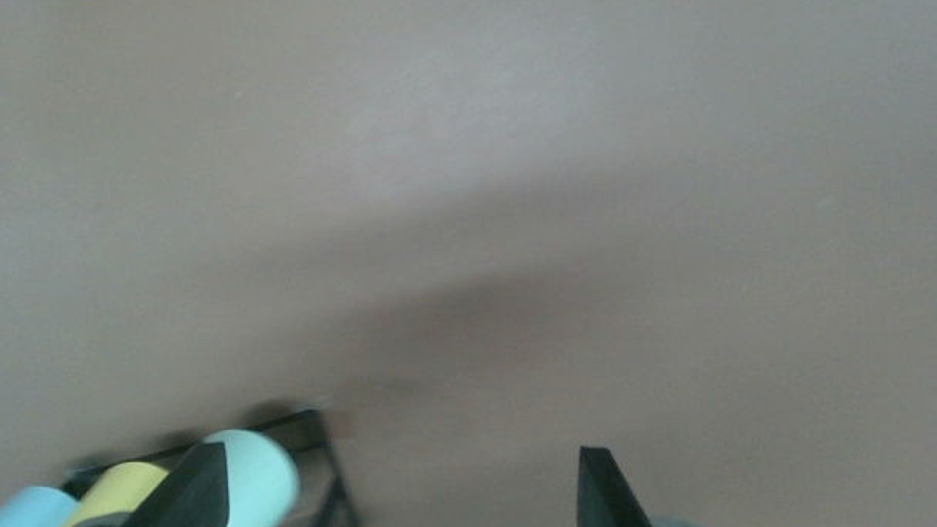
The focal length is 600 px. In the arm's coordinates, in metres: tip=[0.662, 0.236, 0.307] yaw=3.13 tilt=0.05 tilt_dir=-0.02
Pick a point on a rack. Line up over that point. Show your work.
Rack: pixel (325, 510)
Going straight down, the gripper lands at: (451, 274)
Error right in the image ≈ -0.094 m
Error up in the image ≈ -0.170 m
Image right, in the arm's axes = (cos(yaw), sin(yaw)) = (cos(3.13), sin(3.13)) = (-1.000, 0.012)
Image up, in the arm's axes = (-sin(yaw), cos(yaw)) = (-0.012, -1.000)
Move = error right × image right + error up × image up = -0.094 × (-1.000, 0.012) + (-0.170) × (-0.012, -1.000) = (0.096, 0.169) m
New position = tip + move = (0.662, 0.236) + (0.096, 0.169) = (0.758, 0.405) m
Distance to move = √(0.096² + 0.169²) = 0.194 m
Already lined up (within 0.02 m)? 0.194 ≥ 0.02, so no
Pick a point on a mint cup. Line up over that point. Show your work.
Mint cup: pixel (251, 487)
Going straight down, the gripper lands at: (451, 274)
Error right in the image ≈ -0.123 m
Error up in the image ≈ -0.117 m
Image right, in the arm's axes = (cos(yaw), sin(yaw)) = (cos(3.13), sin(3.13)) = (-1.000, 0.012)
Image up, in the arm's axes = (-sin(yaw), cos(yaw)) = (-0.012, -1.000)
Move = error right × image right + error up × image up = -0.123 × (-1.000, 0.012) + (-0.117) × (-0.012, -1.000) = (0.124, 0.116) m
New position = tip + move = (0.662, 0.236) + (0.124, 0.116) = (0.786, 0.352) m
Distance to move = √(0.124² + 0.116²) = 0.170 m
Already lined up (within 0.02 m)? 0.170 ≥ 0.02, so no
